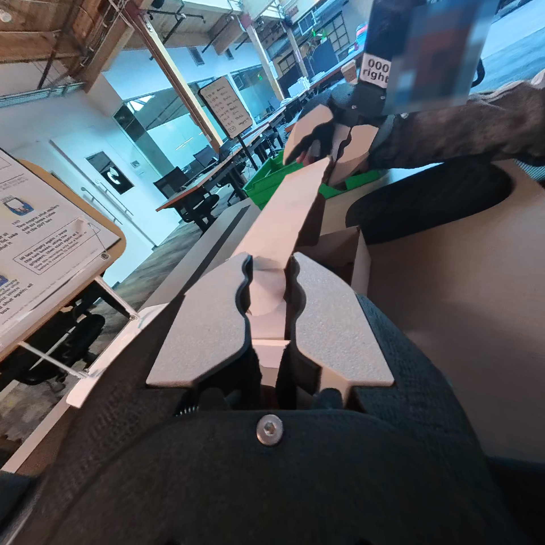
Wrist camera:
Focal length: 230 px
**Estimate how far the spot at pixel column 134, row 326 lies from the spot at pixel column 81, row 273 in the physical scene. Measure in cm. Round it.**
18 cm

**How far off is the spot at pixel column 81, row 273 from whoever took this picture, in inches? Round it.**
16 in

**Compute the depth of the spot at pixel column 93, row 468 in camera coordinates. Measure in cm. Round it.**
5 cm

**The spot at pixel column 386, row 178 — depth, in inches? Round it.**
17 in

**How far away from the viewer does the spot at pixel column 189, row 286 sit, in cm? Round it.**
54 cm

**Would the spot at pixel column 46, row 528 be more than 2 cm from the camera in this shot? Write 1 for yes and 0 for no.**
1

